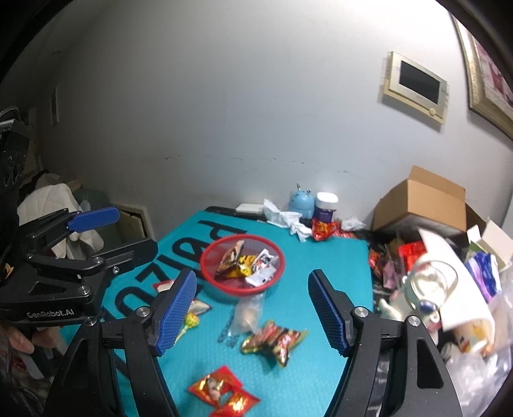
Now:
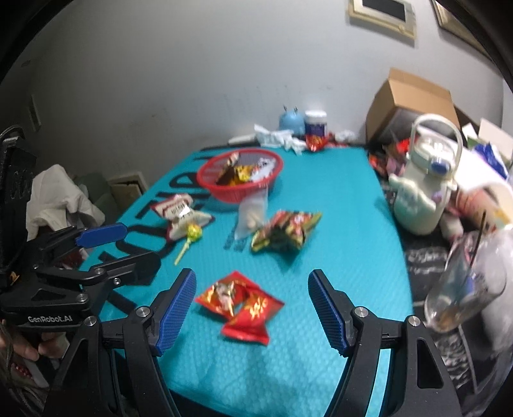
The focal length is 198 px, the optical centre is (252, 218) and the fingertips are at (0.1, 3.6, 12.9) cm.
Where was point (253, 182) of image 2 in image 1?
[252, 286]
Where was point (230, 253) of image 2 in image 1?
[222, 348]
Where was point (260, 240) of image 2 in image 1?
[250, 346]
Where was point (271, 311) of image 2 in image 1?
[250, 406]
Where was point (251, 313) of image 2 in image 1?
[234, 408]
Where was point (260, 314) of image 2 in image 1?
[241, 410]
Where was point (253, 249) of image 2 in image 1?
[243, 350]
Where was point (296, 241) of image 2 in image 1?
[280, 360]
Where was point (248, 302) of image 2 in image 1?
[233, 399]
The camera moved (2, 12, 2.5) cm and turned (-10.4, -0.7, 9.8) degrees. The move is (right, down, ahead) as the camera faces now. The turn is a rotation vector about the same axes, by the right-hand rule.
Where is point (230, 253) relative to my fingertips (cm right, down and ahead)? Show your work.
Same point in image 1: (222, 348)
Lens distortion: too large to triangulate
Depth ~ 29.9 cm
Right of the camera = (x - centre x) * depth / focal length = (230 - 252) * 29.9 / 198 = -3.3 cm
Down from the camera = (y - centre y) * depth / focal length = (253 - 218) * 29.9 / 198 = 5.3 cm
From the fingertips = (right, down, depth) - fingertips = (-3.3, 5.3, 29.9) - (0.1, 3.6, 12.9) = (-3.4, 1.7, 17.0) cm
Between the fingers? no
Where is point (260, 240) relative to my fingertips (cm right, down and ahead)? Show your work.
Same point in image 1: (250, 346)
Lens distortion: too large to triangulate
Depth ~ 27.8 cm
Right of the camera = (x - centre x) * depth / focal length = (260 - 252) * 27.8 / 198 = 1.1 cm
Down from the camera = (y - centre y) * depth / focal length = (240 - 218) * 27.8 / 198 = 3.1 cm
From the fingertips = (right, down, depth) - fingertips = (1.1, 3.1, 27.8) - (0.1, 3.6, 12.9) = (1.0, -0.5, 14.9) cm
Between the fingers? no
